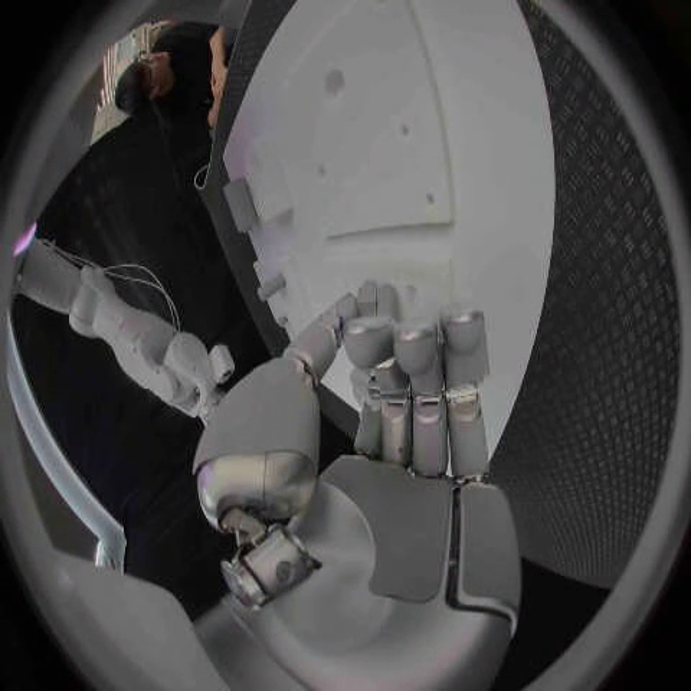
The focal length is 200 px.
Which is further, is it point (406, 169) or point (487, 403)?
point (487, 403)

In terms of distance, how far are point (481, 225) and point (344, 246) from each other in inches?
4.19

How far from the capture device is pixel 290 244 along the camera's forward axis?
0.699 ft

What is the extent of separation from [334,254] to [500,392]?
160 millimetres

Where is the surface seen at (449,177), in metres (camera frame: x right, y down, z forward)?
(0.050, -0.067, 0.076)

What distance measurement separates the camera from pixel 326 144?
10.9cm

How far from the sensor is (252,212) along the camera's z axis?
0.227 m

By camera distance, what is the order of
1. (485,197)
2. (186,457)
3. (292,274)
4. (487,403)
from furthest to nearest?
1. (186,457)
2. (292,274)
3. (487,403)
4. (485,197)

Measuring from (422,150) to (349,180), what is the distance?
0.179ft

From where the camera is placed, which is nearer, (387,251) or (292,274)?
(387,251)

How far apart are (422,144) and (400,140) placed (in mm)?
12

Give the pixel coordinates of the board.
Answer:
(432,130)

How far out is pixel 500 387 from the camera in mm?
111

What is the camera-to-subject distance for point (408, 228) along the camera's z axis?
0.110m

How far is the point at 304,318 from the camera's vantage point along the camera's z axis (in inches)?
10.32

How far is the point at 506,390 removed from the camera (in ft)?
0.356

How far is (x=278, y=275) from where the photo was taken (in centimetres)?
23.4

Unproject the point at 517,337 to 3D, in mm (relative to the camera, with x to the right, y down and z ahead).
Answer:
(98, -4, 89)
